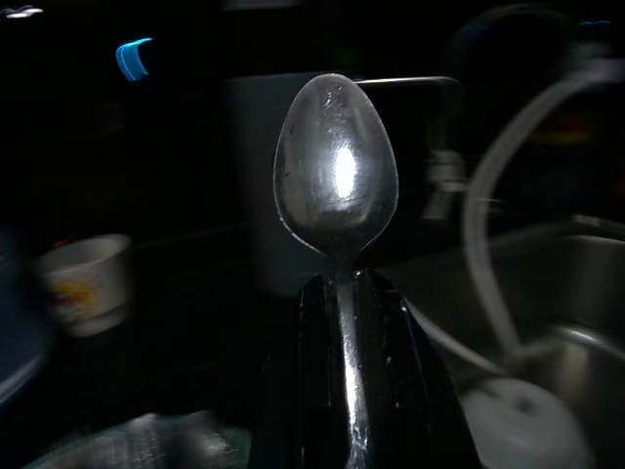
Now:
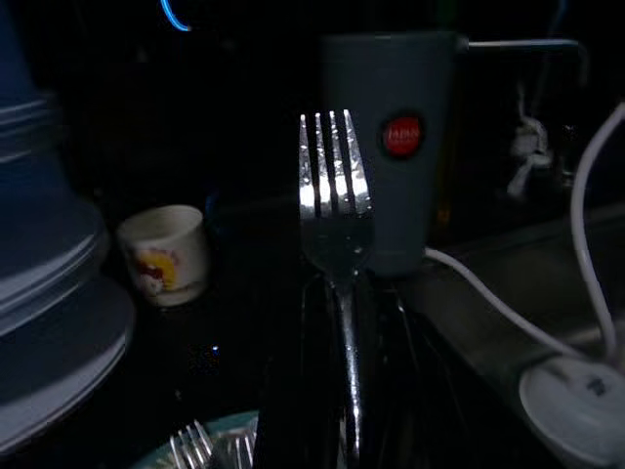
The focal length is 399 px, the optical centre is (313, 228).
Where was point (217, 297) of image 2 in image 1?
[142, 321]
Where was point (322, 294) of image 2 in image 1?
on the gripper
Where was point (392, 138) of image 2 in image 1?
hidden
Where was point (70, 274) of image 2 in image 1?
out of view
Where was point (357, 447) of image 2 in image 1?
on the gripper
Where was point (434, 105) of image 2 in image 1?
hidden
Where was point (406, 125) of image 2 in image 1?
hidden
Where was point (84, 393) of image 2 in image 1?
out of view
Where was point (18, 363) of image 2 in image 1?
out of view
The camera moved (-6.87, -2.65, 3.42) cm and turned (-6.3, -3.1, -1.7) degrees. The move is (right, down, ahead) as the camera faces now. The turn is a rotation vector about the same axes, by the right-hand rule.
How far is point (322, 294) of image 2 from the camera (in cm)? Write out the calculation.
In image 1: it moves with the camera, so can't triangulate
Depth ≈ 8.8 cm
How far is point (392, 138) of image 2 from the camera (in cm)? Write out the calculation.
In image 1: hidden, so can't triangulate
Depth ≈ 37.5 cm
